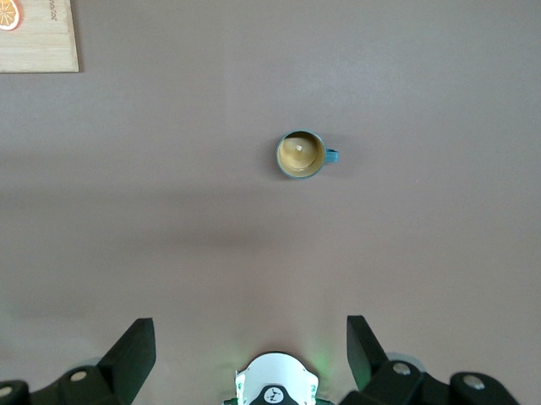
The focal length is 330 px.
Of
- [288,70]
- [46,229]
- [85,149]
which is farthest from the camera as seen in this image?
[46,229]

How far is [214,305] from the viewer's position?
2.354 ft

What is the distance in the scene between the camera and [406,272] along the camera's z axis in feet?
2.214

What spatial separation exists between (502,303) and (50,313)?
3.270 ft

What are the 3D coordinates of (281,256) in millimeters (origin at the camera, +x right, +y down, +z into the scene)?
(18, 109, 682)

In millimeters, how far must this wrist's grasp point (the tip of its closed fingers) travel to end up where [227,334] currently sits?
622

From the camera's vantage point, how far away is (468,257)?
660 millimetres

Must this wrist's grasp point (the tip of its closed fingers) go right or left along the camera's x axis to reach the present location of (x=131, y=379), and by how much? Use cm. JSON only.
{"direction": "left", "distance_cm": 4.4}

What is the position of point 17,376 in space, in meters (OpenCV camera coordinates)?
(-0.622, 0.422, 0.792)

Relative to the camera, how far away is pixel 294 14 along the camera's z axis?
574mm

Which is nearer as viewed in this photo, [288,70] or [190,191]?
[288,70]

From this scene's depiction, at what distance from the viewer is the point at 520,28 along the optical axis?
22.00 inches

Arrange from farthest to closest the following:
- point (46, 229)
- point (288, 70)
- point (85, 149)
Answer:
point (46, 229) → point (85, 149) → point (288, 70)

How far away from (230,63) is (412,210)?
1.474 feet

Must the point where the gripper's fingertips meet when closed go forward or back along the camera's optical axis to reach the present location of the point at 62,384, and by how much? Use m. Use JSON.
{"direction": "back", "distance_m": 0.063}

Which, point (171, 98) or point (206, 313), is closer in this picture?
point (171, 98)

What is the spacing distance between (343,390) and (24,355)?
2.504 feet

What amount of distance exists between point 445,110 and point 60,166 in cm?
76.0

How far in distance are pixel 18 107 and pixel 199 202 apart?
401 millimetres

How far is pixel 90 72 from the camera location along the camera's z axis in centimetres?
61.6

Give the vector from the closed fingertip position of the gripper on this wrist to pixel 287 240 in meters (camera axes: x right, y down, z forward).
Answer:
(0.042, 0.017, 0.510)

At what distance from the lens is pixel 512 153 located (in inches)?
23.97

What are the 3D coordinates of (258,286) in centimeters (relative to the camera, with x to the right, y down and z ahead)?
(-3.1, 17.7, 70.1)

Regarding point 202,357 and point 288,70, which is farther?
point 202,357

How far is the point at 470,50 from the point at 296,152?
13.94 inches

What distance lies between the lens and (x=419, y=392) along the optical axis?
96mm

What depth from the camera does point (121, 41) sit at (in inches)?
23.63
